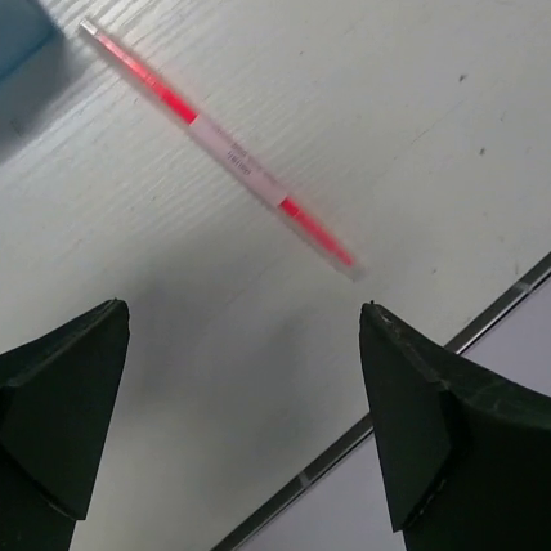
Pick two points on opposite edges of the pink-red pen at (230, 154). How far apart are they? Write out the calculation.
Actual size ≈ 15.0 cm
Edge pixels: (83, 22), (357, 268)
Size in pixels = √((357 − 83)² + (268 − 22)²) = 368 px
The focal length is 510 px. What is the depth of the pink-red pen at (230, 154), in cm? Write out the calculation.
Distance = focal length × actual size / size in pixels = 510 × 15.0 / 368 = 20.8 cm
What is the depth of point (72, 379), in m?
0.106
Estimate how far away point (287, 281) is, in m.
0.226
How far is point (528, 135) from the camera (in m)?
0.236
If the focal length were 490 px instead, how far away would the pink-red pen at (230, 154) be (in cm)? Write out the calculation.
Distance = focal length × actual size / size in pixels = 490 × 15.0 / 368 = 20.0 cm
